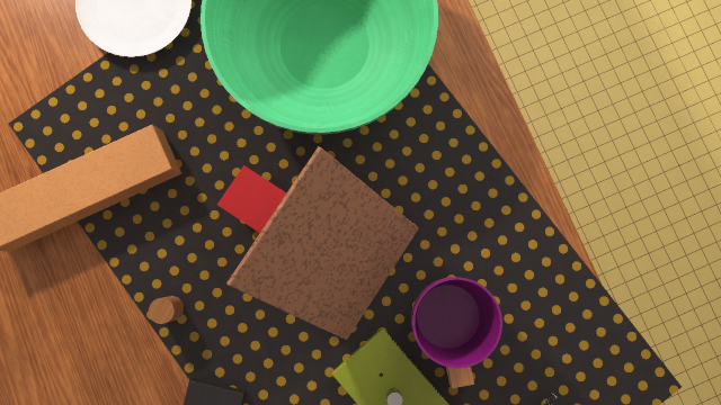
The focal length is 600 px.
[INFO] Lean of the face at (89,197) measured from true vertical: 89 deg
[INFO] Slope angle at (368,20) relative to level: 31 deg
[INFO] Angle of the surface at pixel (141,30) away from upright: 90 deg
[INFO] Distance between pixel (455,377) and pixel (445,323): 2.3 inches
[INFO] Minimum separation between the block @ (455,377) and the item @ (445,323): 0.3 inches
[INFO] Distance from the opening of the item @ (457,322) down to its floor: 2.6 inches
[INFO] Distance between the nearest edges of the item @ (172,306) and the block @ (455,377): 11.7 inches
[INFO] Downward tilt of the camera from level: 85 deg
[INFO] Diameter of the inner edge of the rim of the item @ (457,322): 3.4 inches
